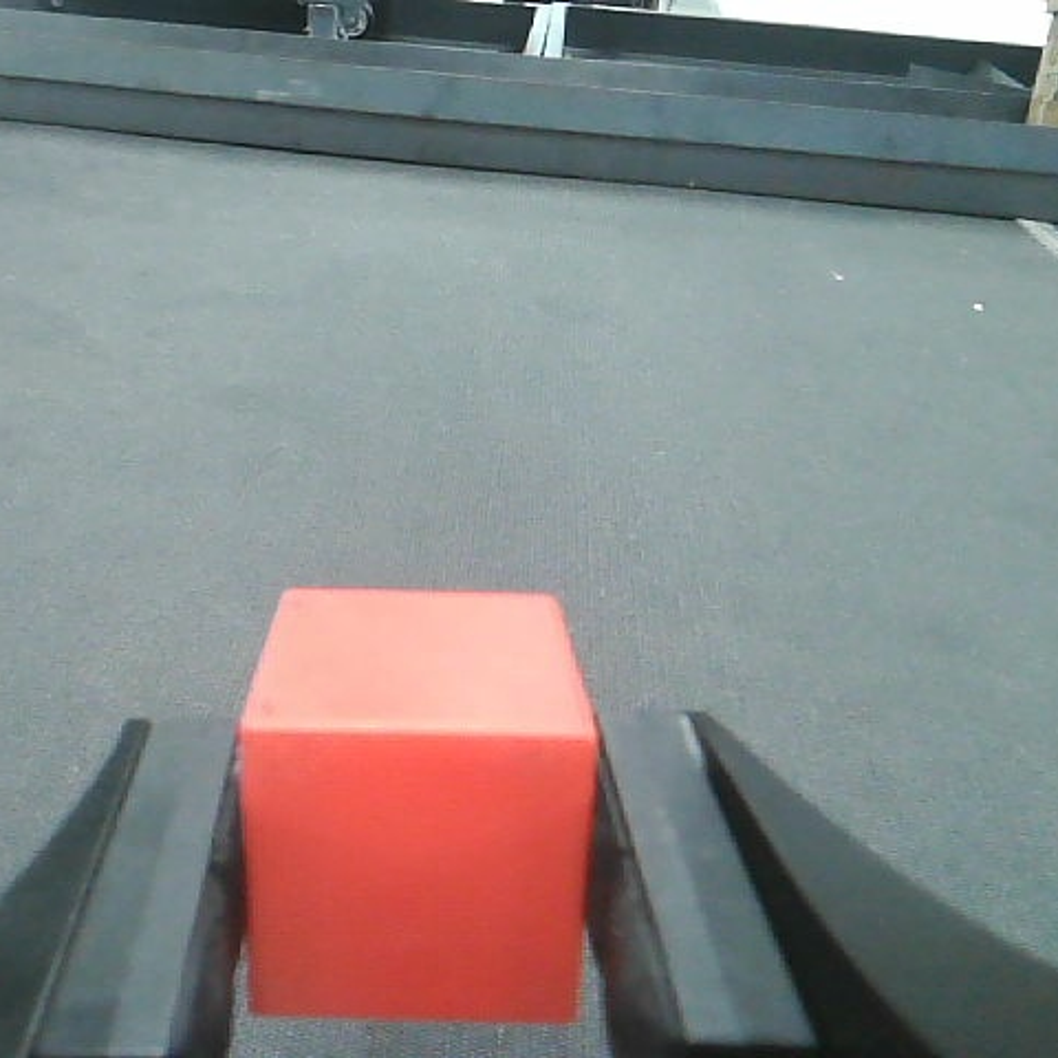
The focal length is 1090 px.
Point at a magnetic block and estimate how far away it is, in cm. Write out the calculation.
Position in the image: (419, 739)
Endpoints: (243, 800), (591, 810)
Size in the image = √((591 − 243)² + (810 − 800)²) = 348 px
True size ≈ 3.5 cm
Depth = focal length × true size / size in the image = 1090 × 3.5 / 348 = 11.0 cm
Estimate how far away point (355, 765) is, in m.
0.106
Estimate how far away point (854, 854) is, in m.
0.090
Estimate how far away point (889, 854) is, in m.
0.366
